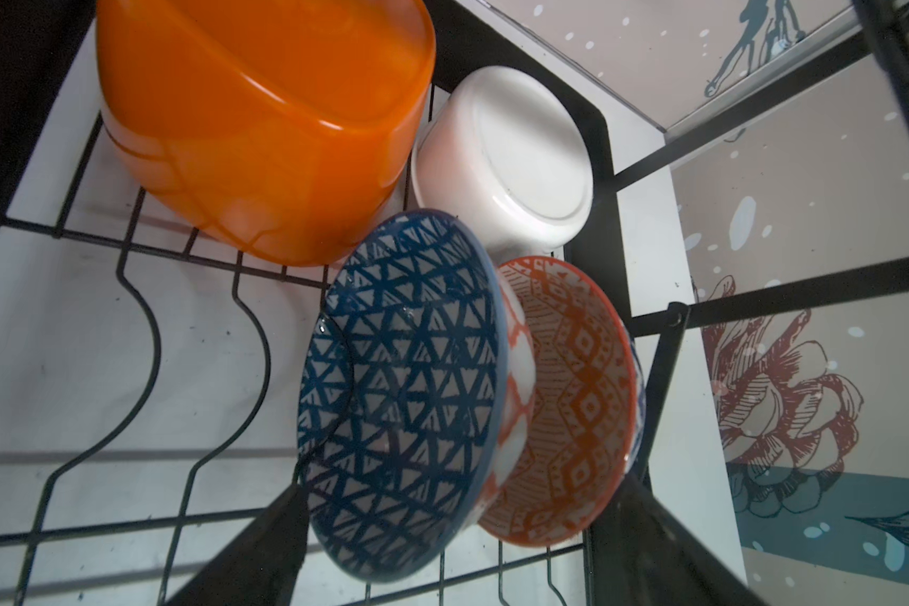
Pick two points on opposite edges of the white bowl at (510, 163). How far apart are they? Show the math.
Actual size ~ 10.1 cm
Edge pixels: (437, 113), (585, 222)
Size in pixels = sqrt((585 - 437)**2 + (222 - 113)**2) = 184 px
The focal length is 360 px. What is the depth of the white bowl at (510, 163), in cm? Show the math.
Distance = focal length * actual size / size in pixels = 360 * 10.1 / 184 = 19.8 cm
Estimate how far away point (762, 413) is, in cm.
42.1
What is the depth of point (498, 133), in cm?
18.8
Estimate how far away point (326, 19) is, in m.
0.12
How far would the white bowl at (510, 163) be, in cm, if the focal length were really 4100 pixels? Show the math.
Distance = focal length * actual size / size in pixels = 4100 * 10.1 / 184 = 225.1 cm
